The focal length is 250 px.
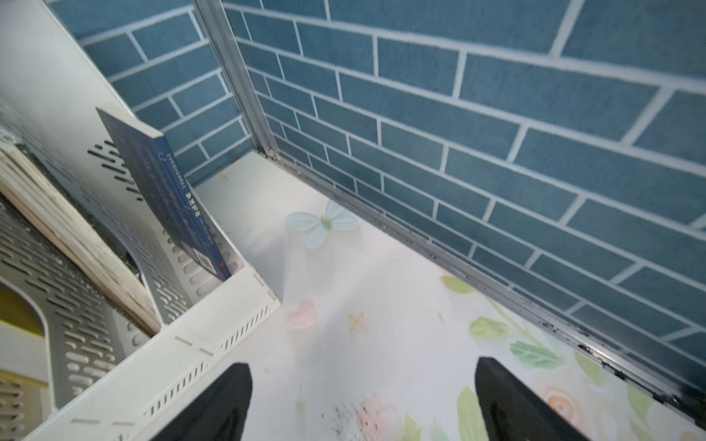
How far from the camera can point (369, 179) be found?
0.421 m

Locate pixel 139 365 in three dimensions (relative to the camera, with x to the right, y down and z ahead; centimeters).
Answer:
(-18.7, 11.3, 21.5)

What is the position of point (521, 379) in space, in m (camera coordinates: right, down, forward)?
(0.168, 0.144, 0.250)

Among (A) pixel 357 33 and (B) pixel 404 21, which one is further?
(A) pixel 357 33

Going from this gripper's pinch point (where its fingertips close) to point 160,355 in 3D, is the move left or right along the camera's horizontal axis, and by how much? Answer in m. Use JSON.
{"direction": "left", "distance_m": 0.178}

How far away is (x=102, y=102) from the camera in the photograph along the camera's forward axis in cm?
30.1

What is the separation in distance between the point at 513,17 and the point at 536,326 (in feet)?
0.918

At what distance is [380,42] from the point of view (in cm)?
25.7

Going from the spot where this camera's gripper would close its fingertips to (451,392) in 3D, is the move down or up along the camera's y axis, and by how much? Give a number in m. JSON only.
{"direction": "down", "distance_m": 0.105}

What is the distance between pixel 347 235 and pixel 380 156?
0.121 metres

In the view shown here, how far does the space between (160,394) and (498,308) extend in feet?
1.226

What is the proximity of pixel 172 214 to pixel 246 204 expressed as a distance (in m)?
0.162

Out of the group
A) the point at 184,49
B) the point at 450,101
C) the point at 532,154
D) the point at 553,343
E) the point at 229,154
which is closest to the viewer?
the point at 532,154

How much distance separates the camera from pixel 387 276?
1.091 ft

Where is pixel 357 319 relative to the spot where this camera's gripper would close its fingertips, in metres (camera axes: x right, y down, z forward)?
(0.003, 0.055, 0.208)

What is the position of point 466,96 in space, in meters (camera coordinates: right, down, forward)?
(0.104, -0.112, 0.229)

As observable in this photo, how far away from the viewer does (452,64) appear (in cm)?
22.1

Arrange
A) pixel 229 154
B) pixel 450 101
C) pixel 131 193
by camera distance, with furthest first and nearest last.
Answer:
pixel 229 154 → pixel 131 193 → pixel 450 101

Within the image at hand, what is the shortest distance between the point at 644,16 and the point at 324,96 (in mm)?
319

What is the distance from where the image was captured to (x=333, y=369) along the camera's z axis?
0.272 m

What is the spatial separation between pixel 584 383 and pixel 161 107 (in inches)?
26.27

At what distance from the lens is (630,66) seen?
14.9 cm

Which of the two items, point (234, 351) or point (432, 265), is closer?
point (234, 351)

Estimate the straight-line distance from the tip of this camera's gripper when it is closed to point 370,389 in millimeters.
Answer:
196

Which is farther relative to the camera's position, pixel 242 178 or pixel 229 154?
pixel 229 154

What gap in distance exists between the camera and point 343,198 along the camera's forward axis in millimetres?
481

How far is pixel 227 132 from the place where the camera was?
1.686ft
